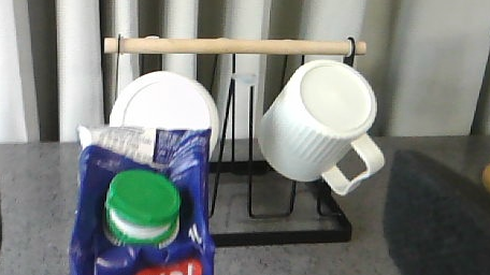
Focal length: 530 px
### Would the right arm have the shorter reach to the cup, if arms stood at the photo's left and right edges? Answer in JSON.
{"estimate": "yes"}

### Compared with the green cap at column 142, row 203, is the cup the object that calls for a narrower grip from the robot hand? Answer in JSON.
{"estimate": "no"}

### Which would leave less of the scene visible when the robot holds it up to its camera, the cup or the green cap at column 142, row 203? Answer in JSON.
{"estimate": "the cup"}

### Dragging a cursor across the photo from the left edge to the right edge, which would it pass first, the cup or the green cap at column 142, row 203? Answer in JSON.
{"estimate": "the green cap"}

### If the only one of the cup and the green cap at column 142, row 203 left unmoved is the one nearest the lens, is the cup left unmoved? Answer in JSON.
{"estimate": "no"}

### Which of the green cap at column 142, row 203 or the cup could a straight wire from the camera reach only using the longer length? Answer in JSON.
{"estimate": "the cup"}

